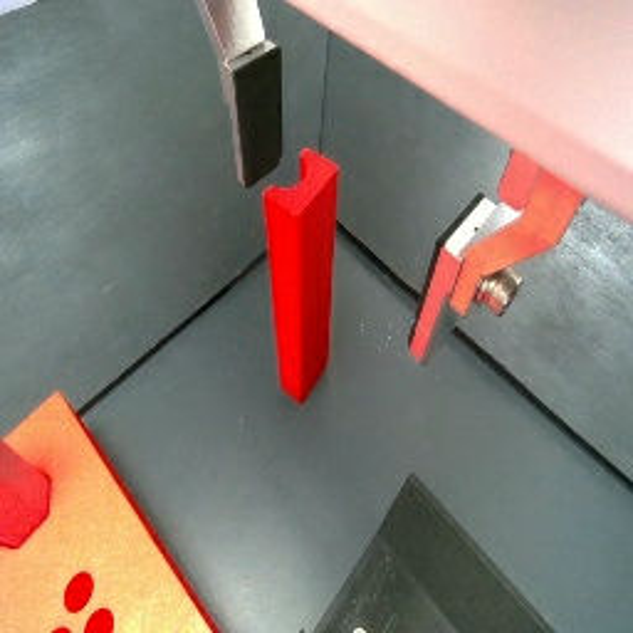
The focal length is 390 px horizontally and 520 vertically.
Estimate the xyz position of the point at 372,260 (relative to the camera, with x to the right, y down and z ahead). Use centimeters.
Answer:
(6.3, -4.4, 38.5)

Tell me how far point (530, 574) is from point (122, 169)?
37.4 centimetres

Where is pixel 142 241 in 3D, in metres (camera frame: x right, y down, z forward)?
(-0.139, -0.049, 0.321)

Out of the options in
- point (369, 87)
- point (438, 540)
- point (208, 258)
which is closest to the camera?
point (438, 540)

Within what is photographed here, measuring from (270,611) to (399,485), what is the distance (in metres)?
0.109

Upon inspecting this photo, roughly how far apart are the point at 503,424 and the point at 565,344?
0.212 feet

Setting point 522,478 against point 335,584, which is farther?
point 522,478

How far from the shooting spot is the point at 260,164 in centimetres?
13.7

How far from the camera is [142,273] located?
1.056 ft

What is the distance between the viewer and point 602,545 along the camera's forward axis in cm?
26.4

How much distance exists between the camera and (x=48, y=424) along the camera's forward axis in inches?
9.85

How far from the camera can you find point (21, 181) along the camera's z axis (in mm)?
277

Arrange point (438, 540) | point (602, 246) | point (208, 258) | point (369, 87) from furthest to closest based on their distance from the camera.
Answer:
point (369, 87)
point (208, 258)
point (602, 246)
point (438, 540)

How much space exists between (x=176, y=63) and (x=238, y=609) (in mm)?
323

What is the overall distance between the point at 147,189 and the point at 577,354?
13.96 inches

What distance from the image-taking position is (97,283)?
0.305m

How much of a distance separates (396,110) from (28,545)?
1.238 ft

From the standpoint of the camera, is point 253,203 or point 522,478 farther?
point 253,203

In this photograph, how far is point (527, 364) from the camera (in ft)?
1.007

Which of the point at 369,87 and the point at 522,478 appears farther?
the point at 369,87

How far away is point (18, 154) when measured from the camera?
0.276m

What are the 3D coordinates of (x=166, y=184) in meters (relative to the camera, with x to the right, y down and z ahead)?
(-0.121, -0.087, 0.329)

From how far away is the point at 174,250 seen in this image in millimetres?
335
